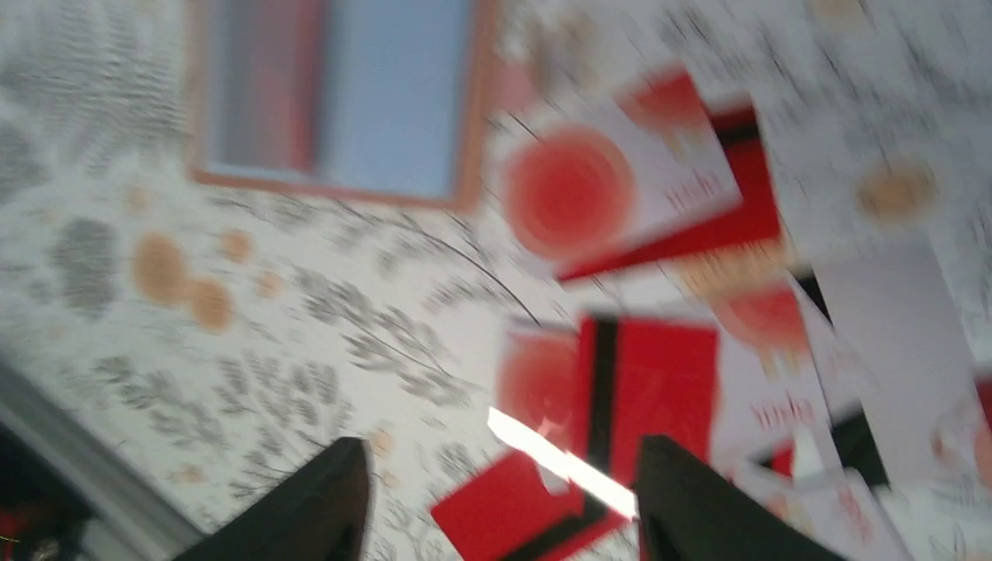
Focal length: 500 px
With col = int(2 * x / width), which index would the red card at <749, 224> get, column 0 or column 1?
Column 1.
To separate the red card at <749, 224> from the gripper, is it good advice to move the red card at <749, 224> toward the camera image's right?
Yes.
